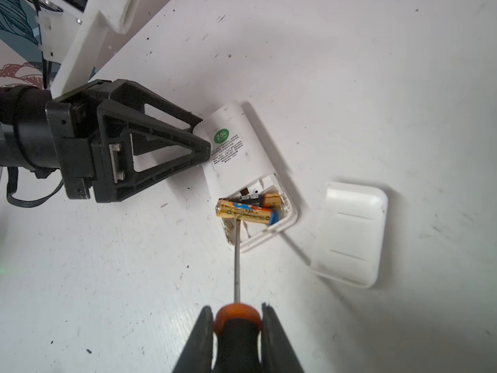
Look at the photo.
Input: What's the camera depth reading for the remote control? Reply in plain English.
Output: The distance from the camera to the remote control is 18.6cm.
Input: how long is the thing, the battery cover
Reply in plain English.
Output: At its longest, the battery cover measures roughly 5.5cm.
